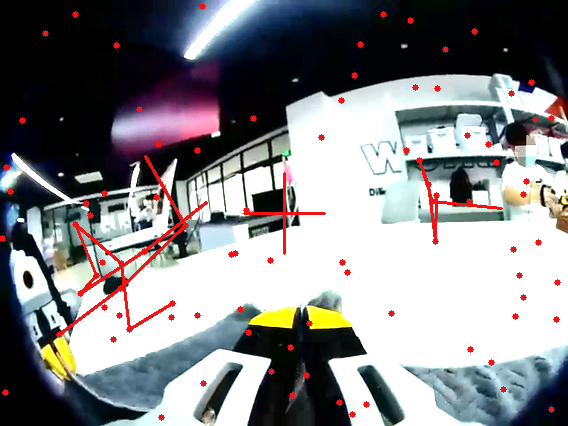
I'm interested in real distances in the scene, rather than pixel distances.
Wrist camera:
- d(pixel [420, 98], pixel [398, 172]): 123.0 cm
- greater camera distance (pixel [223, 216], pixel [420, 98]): pixel [223, 216]
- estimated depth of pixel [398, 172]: 224.2 cm
